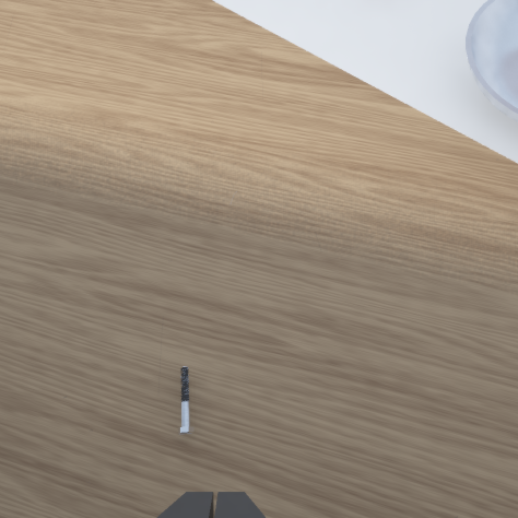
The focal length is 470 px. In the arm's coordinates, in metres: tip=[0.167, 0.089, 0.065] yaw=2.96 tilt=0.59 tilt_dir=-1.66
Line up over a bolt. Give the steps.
Bolt: at (185, 402)
Where the gripper would land: (255, 483)
Offset right in the picture: about -0.032 m
Offset up in the picture: about 0.034 m
Picture right, in the arm's axes = (cos(yaw), sin(yaw)) = (cos(2.96), sin(2.96)) = (-0.984, 0.181)
Picture up, in the arm's axes = (-sin(yaw), cos(yaw)) = (-0.181, -0.984)
Move = offset right * picture right + offset up * picture up = -0.032 * (-0.984, 0.181) + 0.034 * (-0.181, -0.984) = (0.025, -0.039) m
New position = tip + move = (0.167, 0.089) + (0.025, -0.039) = (0.192, 0.050) m
Distance to move = sqrt(0.025^2 + (-0.039)^2) = 0.046 m
Lined up already (within 0.02 m)? 0.046 >= 0.02, so no
